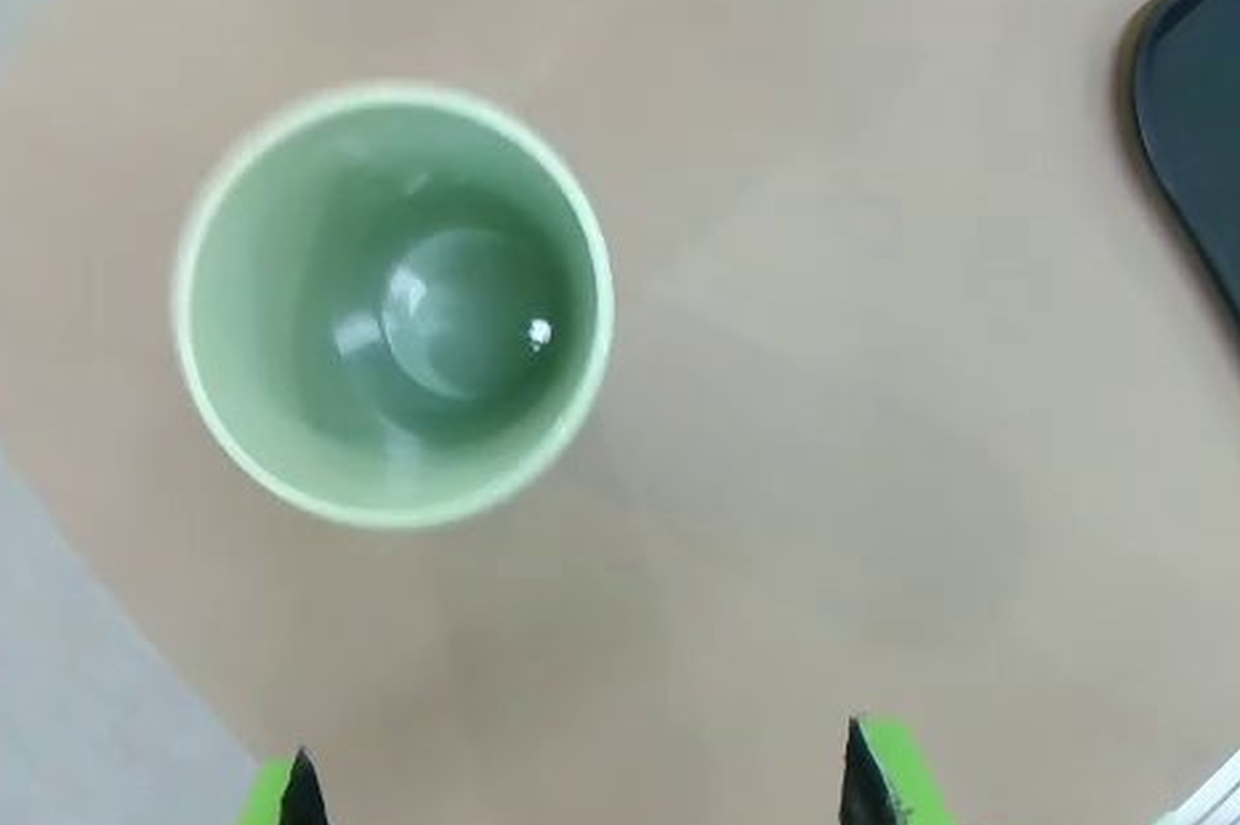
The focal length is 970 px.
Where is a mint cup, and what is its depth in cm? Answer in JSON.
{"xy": [395, 307], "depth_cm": 33.8}
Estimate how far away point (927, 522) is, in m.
0.36
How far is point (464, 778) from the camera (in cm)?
36.3
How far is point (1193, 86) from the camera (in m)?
0.34
